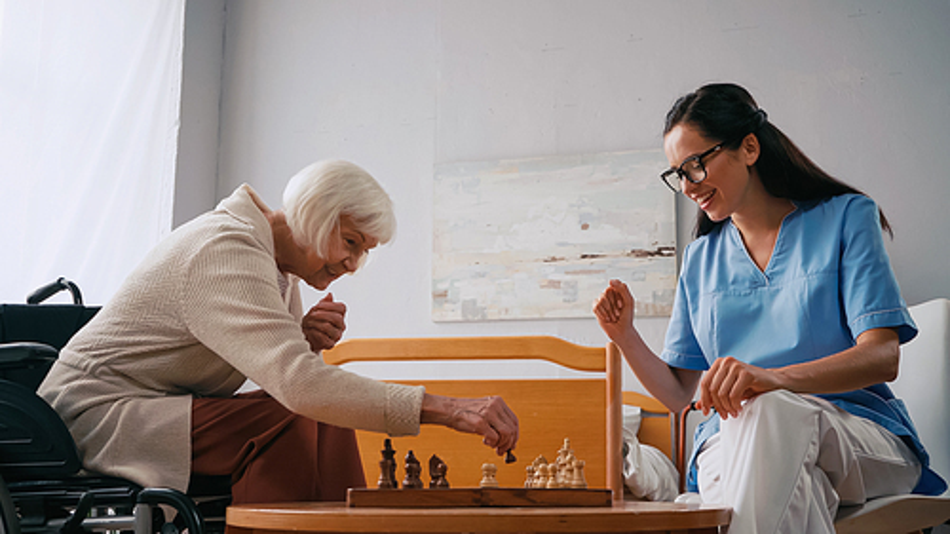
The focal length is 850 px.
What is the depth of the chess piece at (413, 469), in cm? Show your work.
Endpoints: (411, 450), (411, 488)
Actual size ≈ 6.9 cm
Size in the image = 488 - 450 = 38 px
Depth = focal length · actual size / size in the image = 850 · 6.9 / 38 = 154.3 cm
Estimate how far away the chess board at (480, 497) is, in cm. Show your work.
Endpoints: (347, 497), (613, 497)
Actual size ≈ 36.8 cm
Size in the image = 613 - 347 = 266 px
Depth = focal length · actual size / size in the image = 850 · 36.8 / 266 = 117.6 cm
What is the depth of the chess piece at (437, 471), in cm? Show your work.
Endpoints: (436, 454), (436, 489)
Actual size ≈ 6.2 cm
Size in the image = 489 - 454 = 35 px
Depth = focal length · actual size / size in the image = 850 · 6.2 / 35 = 150.6 cm
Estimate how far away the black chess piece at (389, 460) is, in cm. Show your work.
Endpoints: (388, 438), (388, 488)
Actual size ≈ 9.2 cm
Size in the image = 488 - 438 = 50 px
Depth = focal length · actual size / size in the image = 850 · 9.2 / 50 = 156.4 cm
